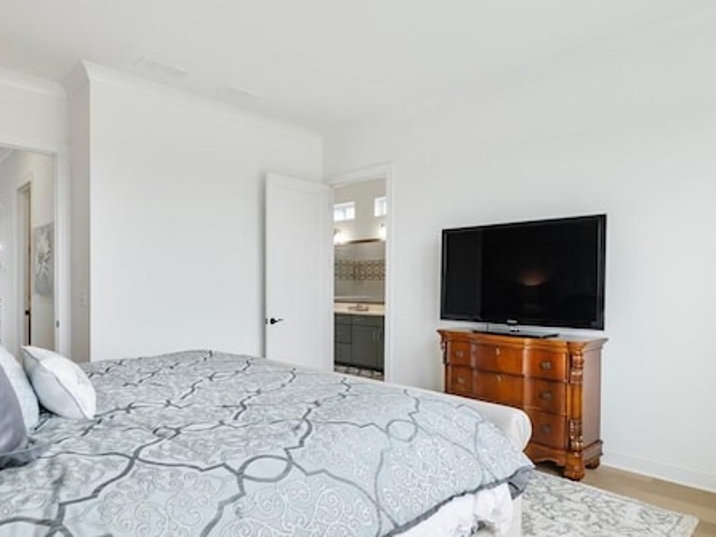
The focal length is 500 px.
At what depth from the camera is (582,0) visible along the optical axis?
2.80m

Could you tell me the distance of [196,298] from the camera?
13.1 ft

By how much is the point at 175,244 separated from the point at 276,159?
1.34 meters

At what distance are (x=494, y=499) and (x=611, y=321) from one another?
2.15 metres

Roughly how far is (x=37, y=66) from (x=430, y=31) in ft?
8.73

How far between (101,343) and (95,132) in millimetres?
1483

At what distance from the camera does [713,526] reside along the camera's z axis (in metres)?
2.43

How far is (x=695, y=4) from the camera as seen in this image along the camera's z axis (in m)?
2.85

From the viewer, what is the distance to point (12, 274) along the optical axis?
532 centimetres

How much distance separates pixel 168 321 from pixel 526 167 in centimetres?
292

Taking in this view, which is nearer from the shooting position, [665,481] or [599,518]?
[599,518]

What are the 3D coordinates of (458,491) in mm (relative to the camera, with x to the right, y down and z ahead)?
(285, 633, 1395)

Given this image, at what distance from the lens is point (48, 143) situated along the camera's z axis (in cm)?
371

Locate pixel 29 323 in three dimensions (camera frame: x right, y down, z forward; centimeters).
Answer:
(-343, 57, 509)

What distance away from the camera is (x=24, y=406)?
4.28ft

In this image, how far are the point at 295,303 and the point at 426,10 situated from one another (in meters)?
2.66

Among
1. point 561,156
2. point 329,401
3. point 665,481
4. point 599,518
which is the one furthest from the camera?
point 561,156

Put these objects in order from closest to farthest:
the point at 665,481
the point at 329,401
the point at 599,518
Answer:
the point at 329,401 < the point at 599,518 < the point at 665,481

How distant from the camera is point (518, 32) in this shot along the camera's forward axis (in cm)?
314

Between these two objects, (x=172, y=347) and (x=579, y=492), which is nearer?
(x=579, y=492)

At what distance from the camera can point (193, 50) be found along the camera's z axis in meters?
3.30

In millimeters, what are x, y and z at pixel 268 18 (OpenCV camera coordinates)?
(-520, -1432, 2941)

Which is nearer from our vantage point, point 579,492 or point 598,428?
point 579,492
